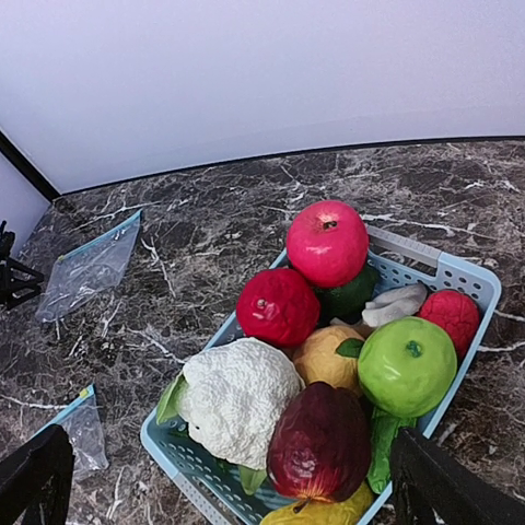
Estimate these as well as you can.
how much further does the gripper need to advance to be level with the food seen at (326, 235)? approx. 0.226 m
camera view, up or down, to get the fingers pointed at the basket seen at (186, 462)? down
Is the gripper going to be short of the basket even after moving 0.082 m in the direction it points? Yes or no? yes
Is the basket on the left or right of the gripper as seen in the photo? left
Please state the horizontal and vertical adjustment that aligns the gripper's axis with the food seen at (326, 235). 0.080 m to the right; 0.024 m down
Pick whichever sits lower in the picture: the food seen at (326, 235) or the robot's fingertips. the robot's fingertips
